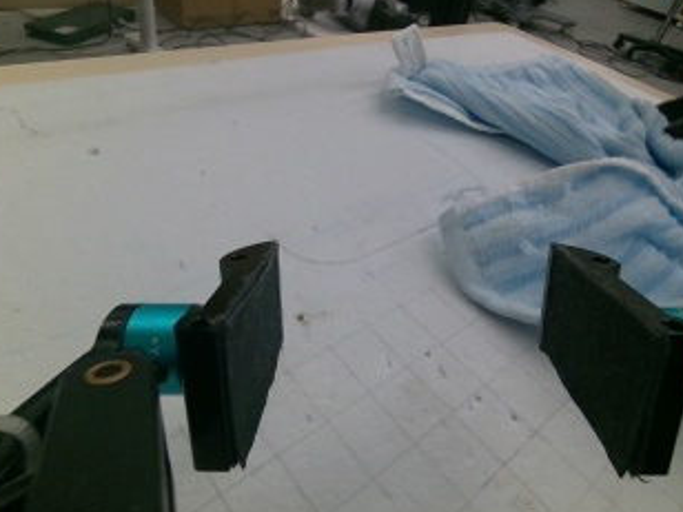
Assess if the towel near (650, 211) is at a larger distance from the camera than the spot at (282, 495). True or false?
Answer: True.
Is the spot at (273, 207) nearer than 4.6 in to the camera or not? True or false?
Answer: False.
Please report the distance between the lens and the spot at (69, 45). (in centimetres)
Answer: 184 cm.
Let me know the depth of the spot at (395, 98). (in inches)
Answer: 15 in.
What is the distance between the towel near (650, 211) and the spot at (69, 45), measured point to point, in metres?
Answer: 2.14 m.
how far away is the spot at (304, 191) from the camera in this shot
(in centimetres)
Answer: 26 cm.
